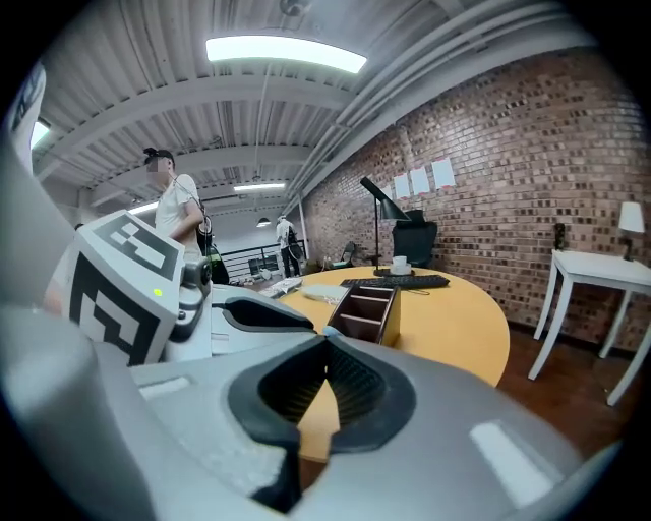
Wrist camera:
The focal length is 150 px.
From the camera, how far is point (361,268), in m? -> 1.01
From the camera, how far is point (333,203), in m? -> 3.40
From the camera, how far is point (437,289), in m? -> 0.51
From the camera, how far is point (436,204), in m? -> 1.44
From the camera, how far is point (302,310), in m? -> 0.52
From the camera, how far is point (333,218), in m? -> 3.53
How long would a straight line from point (302,310) to point (304,184) be, in m? -> 4.73
Distance of point (436,204) relative to point (361,268), in m? -> 1.27
